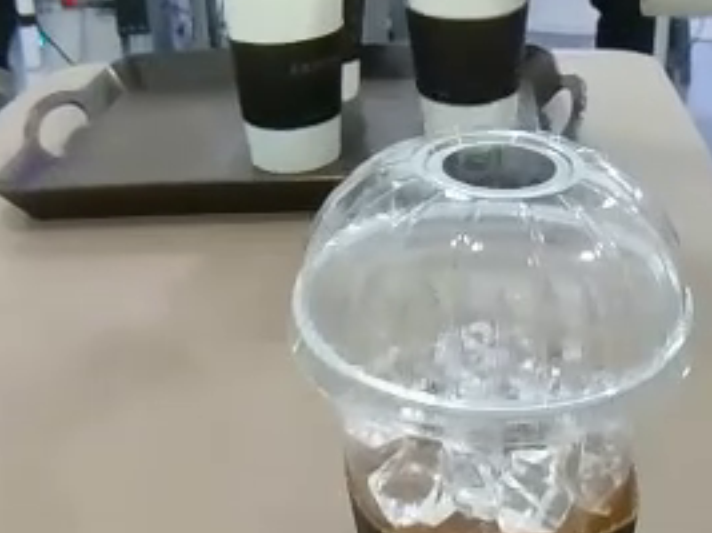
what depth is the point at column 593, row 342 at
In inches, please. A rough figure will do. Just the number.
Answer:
7
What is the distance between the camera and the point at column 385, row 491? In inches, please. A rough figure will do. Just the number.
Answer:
9
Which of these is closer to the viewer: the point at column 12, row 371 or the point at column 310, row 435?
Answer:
point at column 310, row 435
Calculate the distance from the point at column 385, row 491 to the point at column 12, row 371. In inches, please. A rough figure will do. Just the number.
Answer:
12
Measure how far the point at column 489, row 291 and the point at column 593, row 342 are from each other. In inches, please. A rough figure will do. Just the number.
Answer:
1
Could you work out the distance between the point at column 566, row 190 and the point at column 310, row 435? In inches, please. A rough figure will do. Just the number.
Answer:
9
